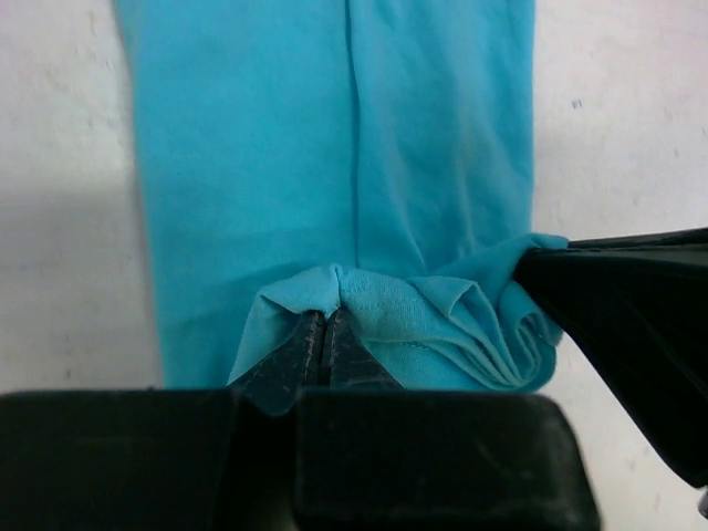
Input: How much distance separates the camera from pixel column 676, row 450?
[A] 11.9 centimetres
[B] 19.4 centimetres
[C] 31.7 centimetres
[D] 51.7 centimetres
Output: A
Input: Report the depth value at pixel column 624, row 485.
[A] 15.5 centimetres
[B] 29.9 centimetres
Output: B
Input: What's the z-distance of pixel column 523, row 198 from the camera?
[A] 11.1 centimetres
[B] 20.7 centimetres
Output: B
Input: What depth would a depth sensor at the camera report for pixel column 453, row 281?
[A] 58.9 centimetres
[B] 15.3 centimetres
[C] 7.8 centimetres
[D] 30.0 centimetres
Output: B
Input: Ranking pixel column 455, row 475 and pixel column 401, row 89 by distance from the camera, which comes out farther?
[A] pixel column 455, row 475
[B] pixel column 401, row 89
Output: B
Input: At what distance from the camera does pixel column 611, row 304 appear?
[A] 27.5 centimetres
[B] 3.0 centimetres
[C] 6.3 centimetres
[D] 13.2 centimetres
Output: D
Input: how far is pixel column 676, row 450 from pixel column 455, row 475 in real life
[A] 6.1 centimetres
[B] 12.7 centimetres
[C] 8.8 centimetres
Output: B
